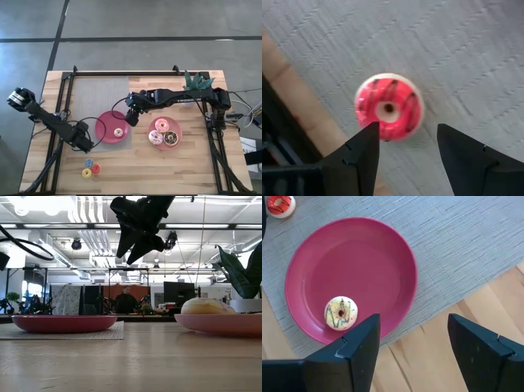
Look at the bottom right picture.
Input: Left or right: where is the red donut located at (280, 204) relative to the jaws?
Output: left
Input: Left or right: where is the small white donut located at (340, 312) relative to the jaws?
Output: left
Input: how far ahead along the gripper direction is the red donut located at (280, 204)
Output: roughly 0.249 m
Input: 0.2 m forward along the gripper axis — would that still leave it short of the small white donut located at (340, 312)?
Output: no
